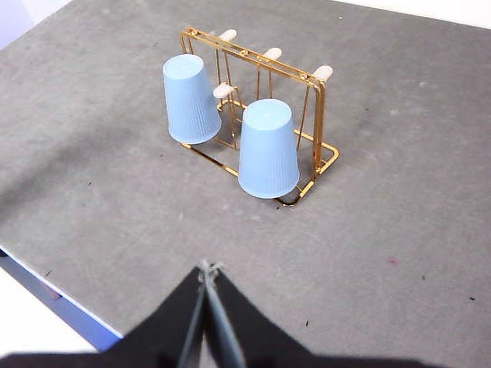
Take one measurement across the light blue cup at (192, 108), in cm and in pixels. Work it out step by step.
Actual span ≈ 11.8 cm
Opposite edges: (187, 54), (196, 143)
Span in pixels = √((196 - 187)² + (143 - 54)²) = 89 px
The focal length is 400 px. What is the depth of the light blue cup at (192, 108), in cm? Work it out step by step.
Distance from the camera = focal length · actual span / span in pixels = 400 · 11.8 / 89 = 53.0 cm
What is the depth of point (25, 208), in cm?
62.7
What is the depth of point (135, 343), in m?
0.082
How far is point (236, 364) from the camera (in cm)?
8.1
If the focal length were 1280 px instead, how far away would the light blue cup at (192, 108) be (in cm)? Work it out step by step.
Distance from the camera = focal length · actual span / span in pixels = 1280 · 11.8 / 89 = 169.7 cm
